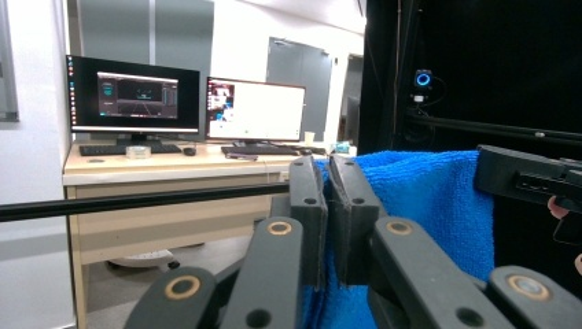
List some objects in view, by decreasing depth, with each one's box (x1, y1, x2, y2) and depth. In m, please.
1. black computer monitor: [345, 96, 360, 145], 2.599 m
2. black computer monitor: [206, 77, 306, 144], 1.778 m
3. black keyboard: [221, 145, 298, 155], 1.667 m
4. black computer monitor: [66, 55, 200, 144], 1.527 m
5. black keyboard: [80, 144, 181, 156], 1.508 m
6. black computer mouse: [183, 147, 196, 156], 1.508 m
7. tape roll: [126, 145, 151, 159], 1.317 m
8. wooden desk: [63, 144, 296, 329], 1.231 m

